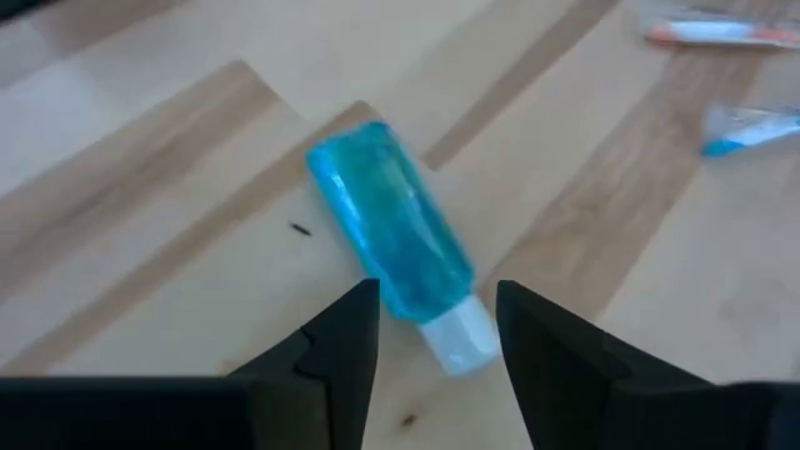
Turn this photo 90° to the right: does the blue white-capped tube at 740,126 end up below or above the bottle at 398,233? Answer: below
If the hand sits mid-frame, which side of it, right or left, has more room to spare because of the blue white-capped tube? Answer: left
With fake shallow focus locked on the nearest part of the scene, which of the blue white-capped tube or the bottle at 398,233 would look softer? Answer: the blue white-capped tube
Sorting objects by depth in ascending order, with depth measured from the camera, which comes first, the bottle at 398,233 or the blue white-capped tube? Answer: the bottle
